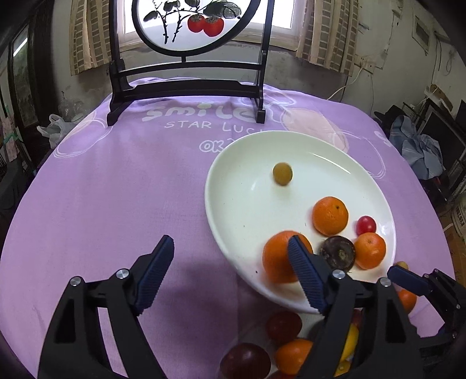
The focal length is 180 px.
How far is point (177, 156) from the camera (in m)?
0.25
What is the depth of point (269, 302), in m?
0.14
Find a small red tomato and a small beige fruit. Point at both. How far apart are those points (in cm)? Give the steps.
Small red tomato: pixel (366, 224), depth ≈ 16.9 cm
Small beige fruit: pixel (282, 171), depth ≈ 21.6 cm
Gap across the image ≈ 11.9 cm
Depth gap = 21.6 - 16.9 = 4.7 cm
Total distance = sqrt(gap across the image^2 + depth gap^2) = sqrt(11.9^2 + 4.7^2) = 12.8 cm
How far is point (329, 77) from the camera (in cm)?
78.2
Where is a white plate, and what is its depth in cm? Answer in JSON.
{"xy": [248, 208], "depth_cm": 20.0}
